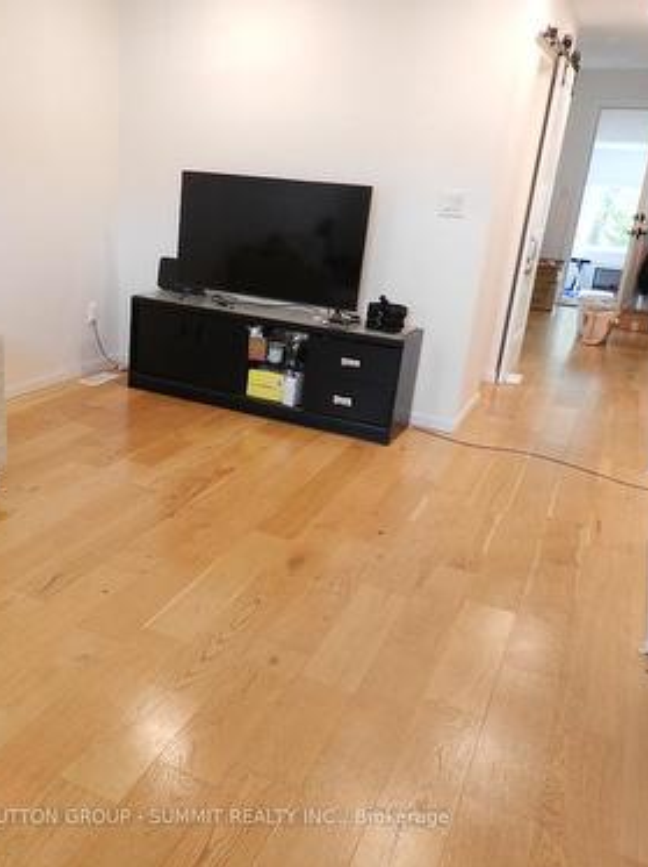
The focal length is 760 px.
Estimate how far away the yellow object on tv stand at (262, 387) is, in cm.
425.4
